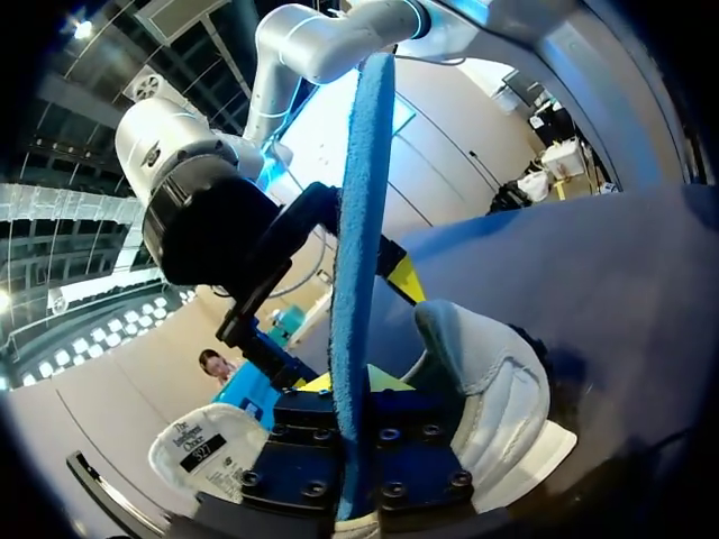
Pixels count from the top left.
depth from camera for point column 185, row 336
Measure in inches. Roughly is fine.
80in
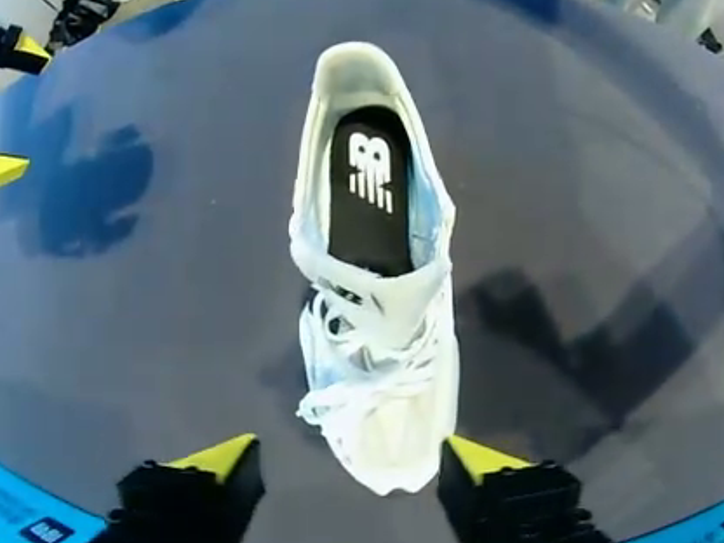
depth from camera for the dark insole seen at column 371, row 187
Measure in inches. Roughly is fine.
10in
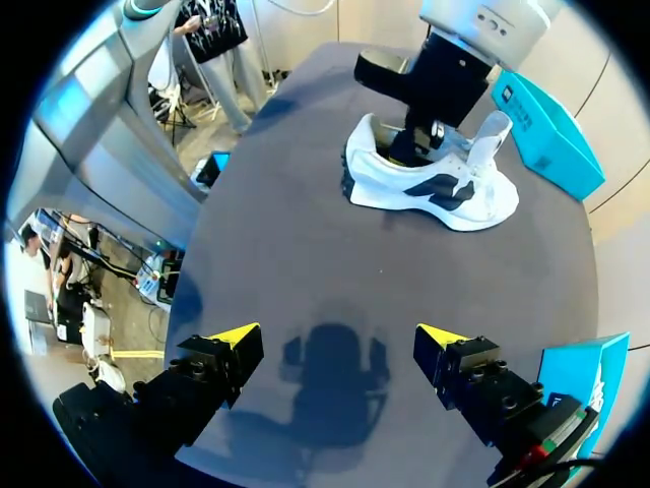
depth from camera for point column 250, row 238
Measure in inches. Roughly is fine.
12in
